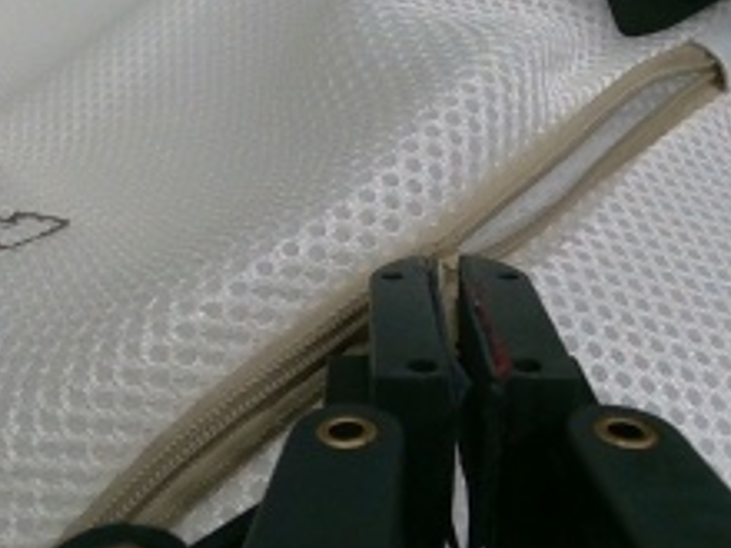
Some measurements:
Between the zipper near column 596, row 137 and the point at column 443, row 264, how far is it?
0.054 meters

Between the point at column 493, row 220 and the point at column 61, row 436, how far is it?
0.080 meters

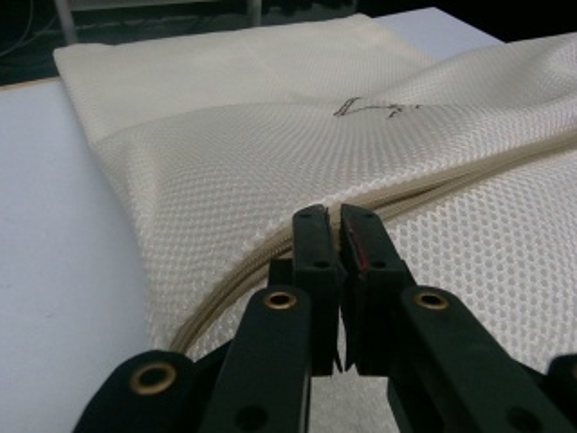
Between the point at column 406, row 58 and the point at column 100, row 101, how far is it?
0.318 meters

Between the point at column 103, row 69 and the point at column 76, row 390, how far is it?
0.278 meters

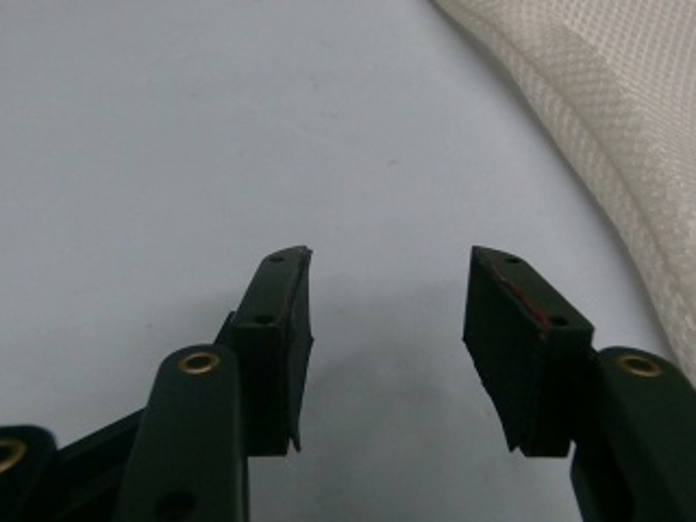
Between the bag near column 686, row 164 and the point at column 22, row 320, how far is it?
0.207 meters

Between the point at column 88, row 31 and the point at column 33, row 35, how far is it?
0.022 meters

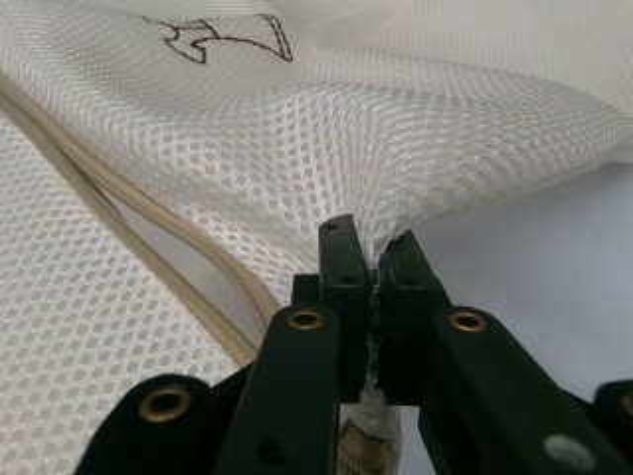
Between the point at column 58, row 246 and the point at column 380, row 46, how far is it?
0.239 meters

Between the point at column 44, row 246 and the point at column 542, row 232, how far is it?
0.208 meters

